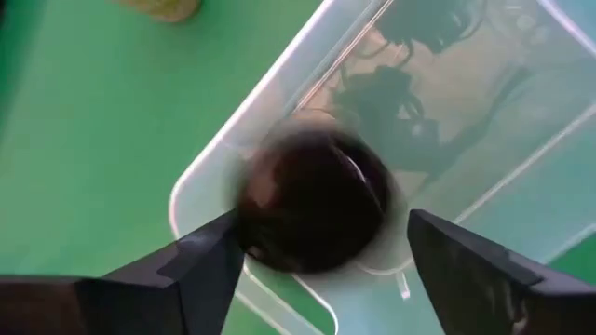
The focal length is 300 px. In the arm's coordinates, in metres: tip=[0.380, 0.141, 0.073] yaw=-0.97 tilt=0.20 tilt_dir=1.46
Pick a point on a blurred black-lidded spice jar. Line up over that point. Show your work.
Blurred black-lidded spice jar: pixel (312, 201)
Going straight down, the gripper lands at: (328, 223)
Error right in the image ≈ -0.004 m
Error up in the image ≈ 0.014 m
Image right, in the arm's axes = (cos(yaw), sin(yaw)) = (cos(-0.97), sin(-0.97)) = (0.565, -0.825)
Image up, in the arm's axes = (-sin(yaw), cos(yaw)) = (0.825, 0.565)
Move = error right · image right + error up · image up = -0.004 · (0.565, -0.825) + 0.014 · (0.825, 0.565) = (0.009, 0.011) m
New position = tip + move = (0.380, 0.141) + (0.009, 0.011) = (0.389, 0.152) m
Distance to move = √(0.009² + 0.011²) = 0.014 m
Lined up already (within 0.02 m)? 0.014 < 0.02, so yes
